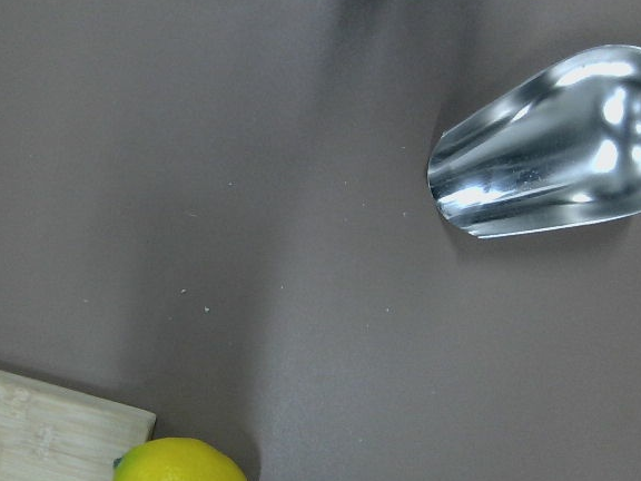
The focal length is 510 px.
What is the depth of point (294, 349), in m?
0.340
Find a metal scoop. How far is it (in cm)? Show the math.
Position in the image: (549, 143)
Edge pixels: (534, 75), (557, 228)
Size in the image = √((557 − 534)² + (228 − 75)²) = 155 px
Real size ≈ 9.2 cm
Depth = focal length × real size / size in the image = 510 × 9.2 / 155 = 30.3 cm
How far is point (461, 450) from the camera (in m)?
0.342
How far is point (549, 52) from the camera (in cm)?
33.4
